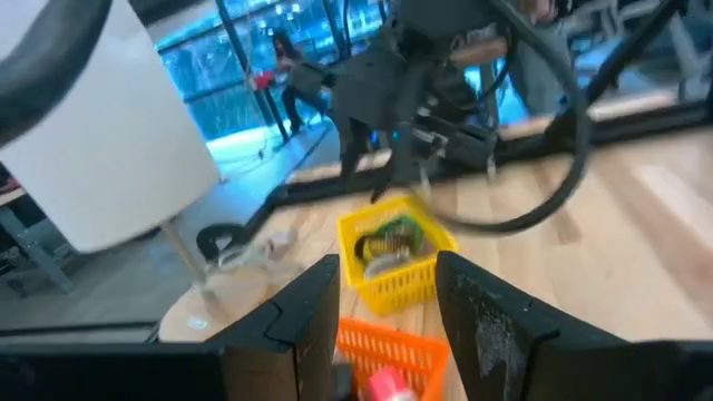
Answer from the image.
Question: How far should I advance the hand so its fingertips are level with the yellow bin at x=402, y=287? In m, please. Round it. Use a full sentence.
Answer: Depth-wise, along the approach, the yellow bin at x=402, y=287 lies in front of the fingers by 0.22 m.

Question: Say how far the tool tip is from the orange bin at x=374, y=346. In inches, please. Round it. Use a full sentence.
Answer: The orange bin at x=374, y=346 is located 8 in from the end effector's fingertips.

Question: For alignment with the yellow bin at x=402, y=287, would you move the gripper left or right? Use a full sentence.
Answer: Measured against the claw, the yellow bin at x=402, y=287 lies right.

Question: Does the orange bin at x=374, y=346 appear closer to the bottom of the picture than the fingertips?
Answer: Yes.

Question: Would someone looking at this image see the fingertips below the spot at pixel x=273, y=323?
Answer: No.

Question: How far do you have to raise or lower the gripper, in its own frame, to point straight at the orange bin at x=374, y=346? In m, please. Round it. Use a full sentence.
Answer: The up/down move of the end effector in its own frame that lines it up with the orange bin at x=374, y=346 is 0.16 m down.

